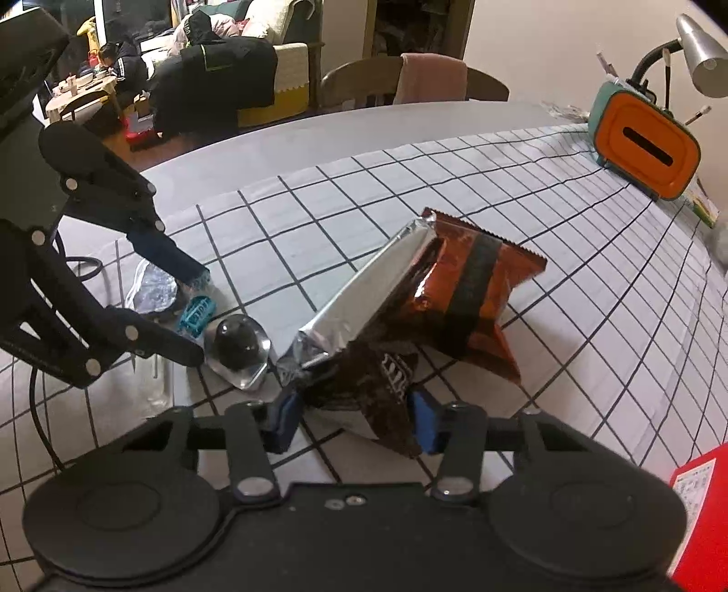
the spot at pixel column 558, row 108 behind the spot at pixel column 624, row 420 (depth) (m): 0.401
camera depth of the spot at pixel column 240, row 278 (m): 0.213
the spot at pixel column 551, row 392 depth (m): 0.180
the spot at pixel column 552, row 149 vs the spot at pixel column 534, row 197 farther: spot at pixel column 552, row 149
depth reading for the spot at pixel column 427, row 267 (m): 0.168
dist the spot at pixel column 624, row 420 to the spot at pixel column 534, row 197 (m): 0.237
